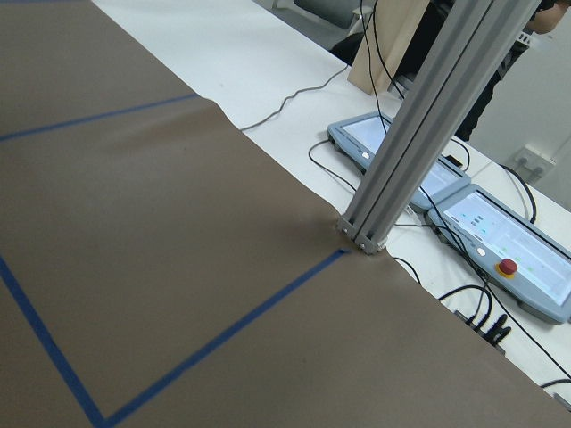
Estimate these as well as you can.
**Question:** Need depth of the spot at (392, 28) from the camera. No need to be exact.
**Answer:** 110 cm.

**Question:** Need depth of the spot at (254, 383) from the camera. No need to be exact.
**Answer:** 41 cm.

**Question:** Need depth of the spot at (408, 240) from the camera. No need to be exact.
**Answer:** 79 cm.

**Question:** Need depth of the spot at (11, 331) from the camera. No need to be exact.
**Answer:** 38 cm.

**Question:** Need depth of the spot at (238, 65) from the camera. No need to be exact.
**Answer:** 111 cm.

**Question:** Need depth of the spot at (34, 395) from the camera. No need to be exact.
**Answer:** 35 cm.

